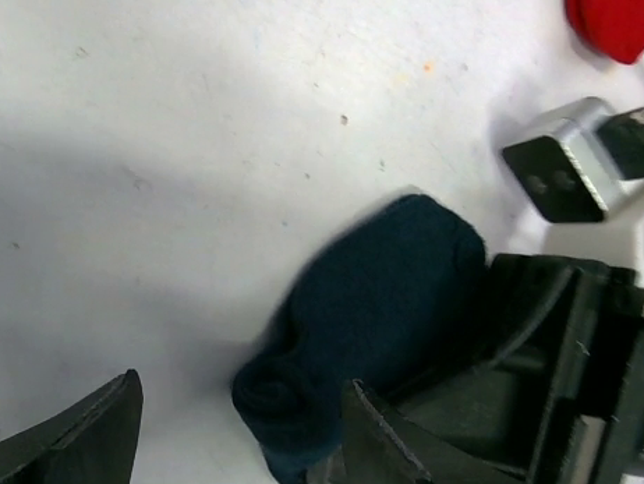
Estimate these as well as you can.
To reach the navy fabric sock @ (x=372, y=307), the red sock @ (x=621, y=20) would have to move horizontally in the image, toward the left.
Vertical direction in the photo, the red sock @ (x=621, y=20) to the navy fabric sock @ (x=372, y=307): down.
